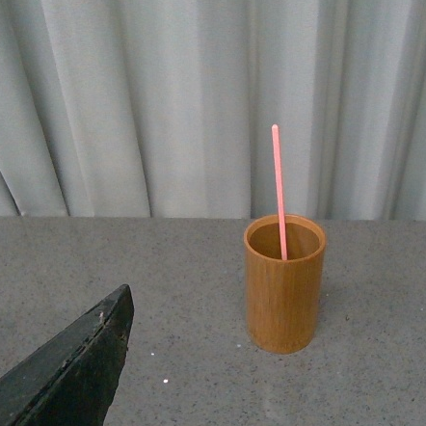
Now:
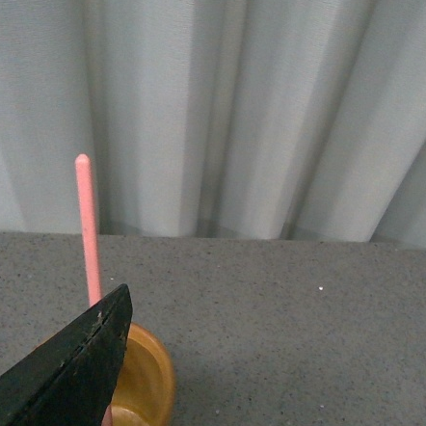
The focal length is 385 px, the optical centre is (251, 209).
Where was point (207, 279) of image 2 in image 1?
[330, 236]
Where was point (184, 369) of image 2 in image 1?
[322, 279]
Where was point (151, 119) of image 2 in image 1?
[291, 128]
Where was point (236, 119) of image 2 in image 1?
[344, 128]
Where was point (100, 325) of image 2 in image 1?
on the gripper
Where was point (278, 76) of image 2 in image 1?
[371, 92]
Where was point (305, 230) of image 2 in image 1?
[401, 214]
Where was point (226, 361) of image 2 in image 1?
[350, 277]
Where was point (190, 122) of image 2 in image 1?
[315, 127]
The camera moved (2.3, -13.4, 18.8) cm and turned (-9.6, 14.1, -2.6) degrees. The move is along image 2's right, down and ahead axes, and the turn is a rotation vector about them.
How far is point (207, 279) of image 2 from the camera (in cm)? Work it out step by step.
In image 1: (330, 236)
Lens distortion: small
With the camera's turn undone = (330, 236) rotated by (9.6, -14.1, 2.6) degrees = (234, 172)
Parallax in y = 172 - 279 = -107 px
Pixels from centre = 172 - 209 = -37 px
Depth = (focal length · move down - pixels from centre · move ahead) / parallax = (385 · (-13.4) - (-37) · 18.8) / (-107) = (-5159 - (-695.6)) / (-107) = -4463.4 / (-107) = 41.7 cm
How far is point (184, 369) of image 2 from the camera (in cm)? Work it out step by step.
In image 1: (322, 279)
Lens distortion: small
With the camera's turn undone = (322, 279) rotated by (9.6, -14.1, 2.6) degrees = (224, 214)
Parallax in y = 214 - 369 = -155 px
Pixels from centre = 214 - 209 = 5 px
Depth = (focal length · move down - pixels from centre · move ahead) / parallax = (385 · (-13.4) - 5 · 18.8) / (-155) = (-5159 - 94) / (-155) = -5253 / (-155) = 33.9 cm
